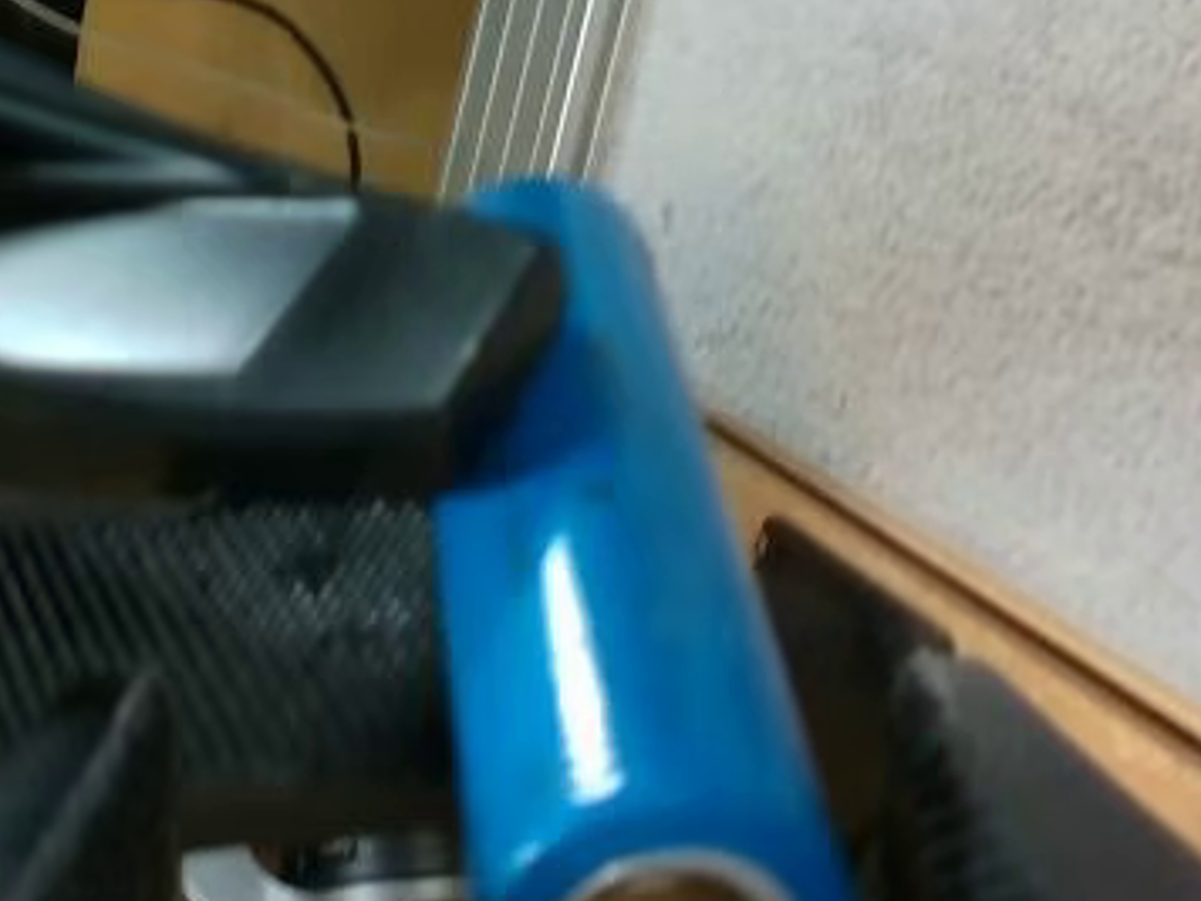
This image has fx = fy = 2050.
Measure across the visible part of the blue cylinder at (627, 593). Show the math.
Real span ≈ 1.8 cm
Endpoints: (444, 611), (753, 581)
Apparent span = √((753 - 444)² + (611 - 581)²) = 310 px
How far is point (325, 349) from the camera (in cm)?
12.7
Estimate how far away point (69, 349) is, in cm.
12.9
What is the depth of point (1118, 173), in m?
0.465
